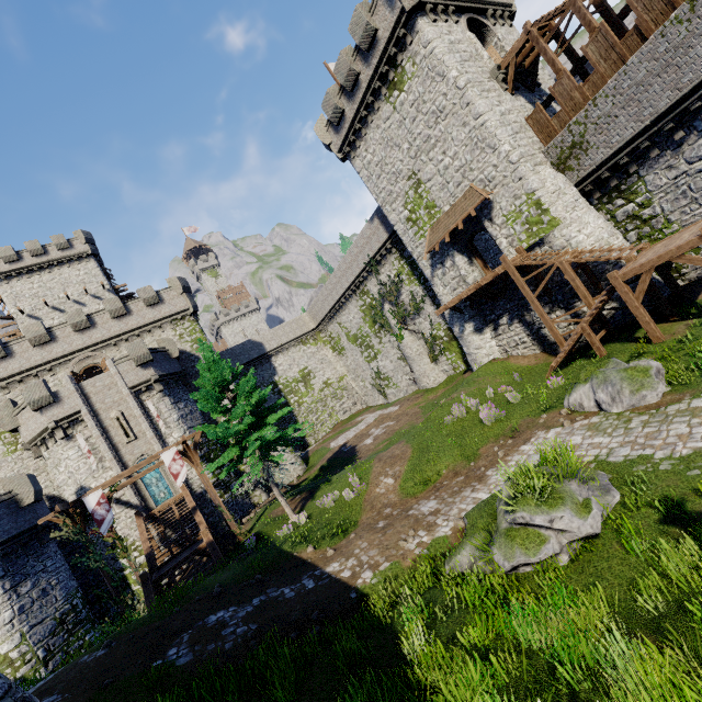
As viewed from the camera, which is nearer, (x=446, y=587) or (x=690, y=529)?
(x=690, y=529)

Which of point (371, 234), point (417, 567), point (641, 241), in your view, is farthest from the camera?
point (371, 234)

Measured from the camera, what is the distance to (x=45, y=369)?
96.2 feet

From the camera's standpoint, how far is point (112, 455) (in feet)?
85.2

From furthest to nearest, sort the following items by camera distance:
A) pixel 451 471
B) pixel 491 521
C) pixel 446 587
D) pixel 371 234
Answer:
pixel 371 234 → pixel 451 471 → pixel 491 521 → pixel 446 587

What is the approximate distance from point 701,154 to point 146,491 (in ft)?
122

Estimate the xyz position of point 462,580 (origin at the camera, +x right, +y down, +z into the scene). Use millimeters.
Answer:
(2651, 5473, 8359)

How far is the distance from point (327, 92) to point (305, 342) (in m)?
29.8

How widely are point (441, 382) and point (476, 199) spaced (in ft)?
59.5

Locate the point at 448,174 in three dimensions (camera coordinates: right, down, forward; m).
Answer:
(5.95, -10.80, 21.53)

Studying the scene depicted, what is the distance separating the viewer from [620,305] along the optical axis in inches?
677

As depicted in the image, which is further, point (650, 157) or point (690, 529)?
point (650, 157)

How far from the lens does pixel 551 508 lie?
7.34 meters

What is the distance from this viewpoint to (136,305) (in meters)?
33.4

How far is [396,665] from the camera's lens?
5895 millimetres

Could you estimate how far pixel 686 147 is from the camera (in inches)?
579

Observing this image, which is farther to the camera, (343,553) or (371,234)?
(371,234)

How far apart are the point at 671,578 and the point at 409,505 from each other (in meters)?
8.95

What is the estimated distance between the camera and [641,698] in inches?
151

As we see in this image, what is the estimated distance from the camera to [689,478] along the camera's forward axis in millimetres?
7324

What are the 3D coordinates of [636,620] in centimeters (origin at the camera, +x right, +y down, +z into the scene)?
(429, 405, 527)

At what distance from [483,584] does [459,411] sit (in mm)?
11325

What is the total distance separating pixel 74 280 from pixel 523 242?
159 feet
